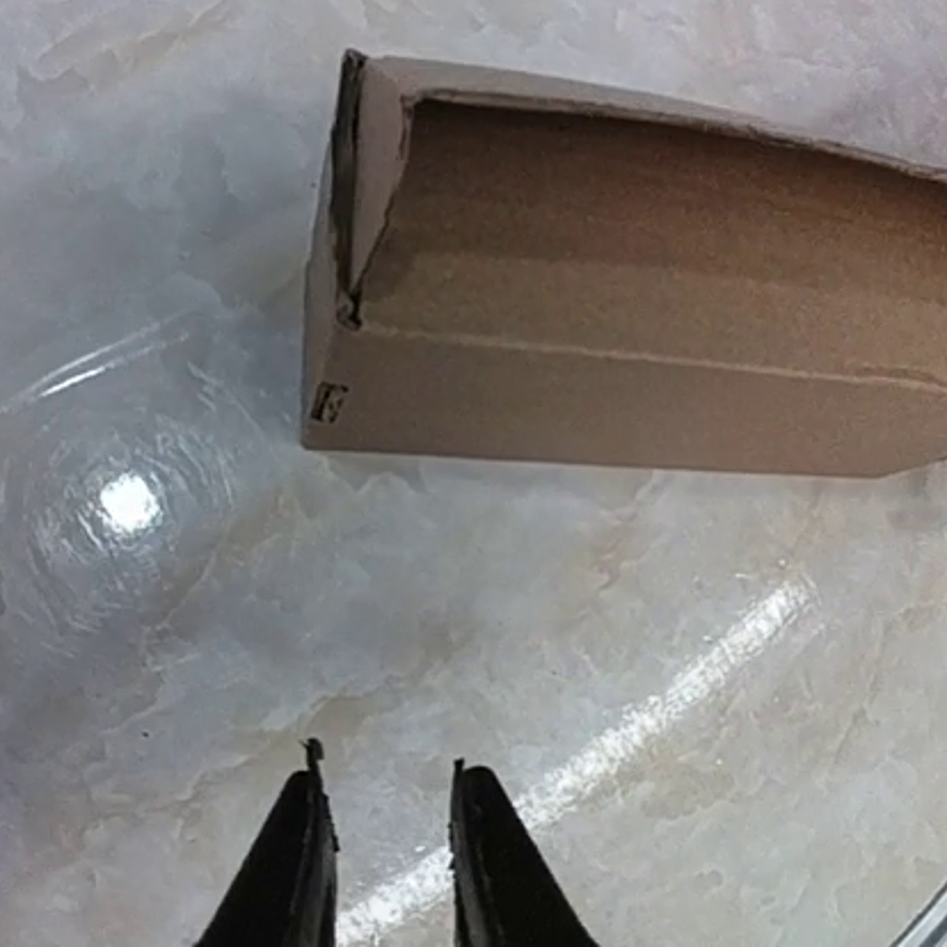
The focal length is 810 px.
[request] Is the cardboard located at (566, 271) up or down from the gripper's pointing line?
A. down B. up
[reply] B.
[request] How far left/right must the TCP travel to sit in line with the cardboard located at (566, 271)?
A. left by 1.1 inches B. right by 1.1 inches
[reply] B.
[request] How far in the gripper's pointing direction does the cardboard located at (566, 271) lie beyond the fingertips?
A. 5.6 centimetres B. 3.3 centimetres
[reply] A.
